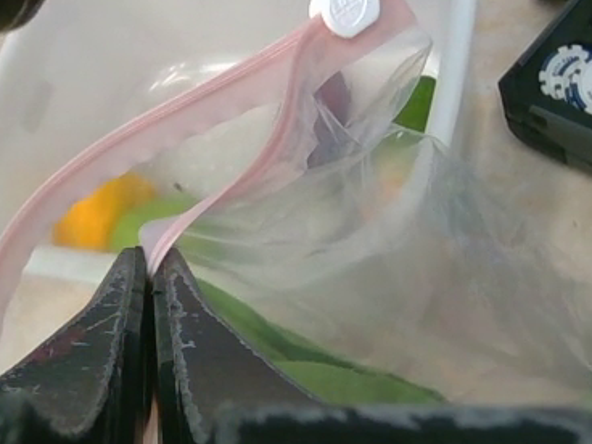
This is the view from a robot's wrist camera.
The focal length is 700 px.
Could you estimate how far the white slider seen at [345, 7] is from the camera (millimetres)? 169 mm
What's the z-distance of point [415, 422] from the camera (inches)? 1.4 in
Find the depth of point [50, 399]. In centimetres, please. 7.1 cm
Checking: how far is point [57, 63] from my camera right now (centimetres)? 53.8 cm
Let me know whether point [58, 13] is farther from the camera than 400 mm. Yes
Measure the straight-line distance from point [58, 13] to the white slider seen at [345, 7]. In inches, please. 16.7 in
